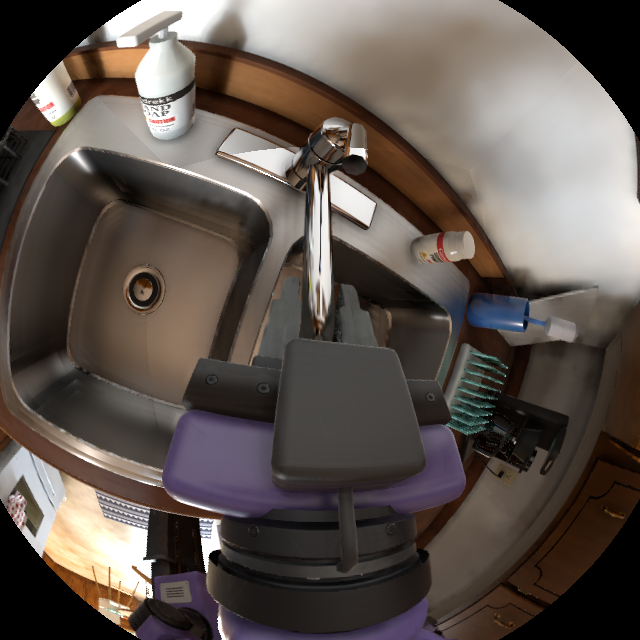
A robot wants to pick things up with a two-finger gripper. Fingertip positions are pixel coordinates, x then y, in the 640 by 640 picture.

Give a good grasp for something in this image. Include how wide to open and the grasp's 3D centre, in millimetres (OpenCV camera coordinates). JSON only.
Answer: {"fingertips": [[446, 224], [453, 267]], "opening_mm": 64, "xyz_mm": [187, -106, 266]}

